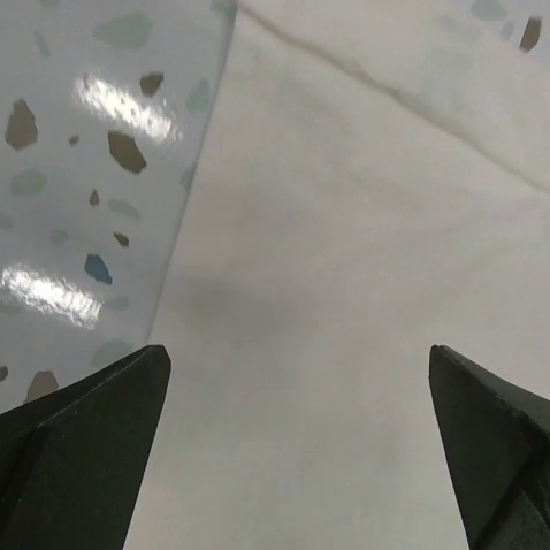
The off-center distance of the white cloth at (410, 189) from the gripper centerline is two inches to the right.
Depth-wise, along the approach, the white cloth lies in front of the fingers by five inches.
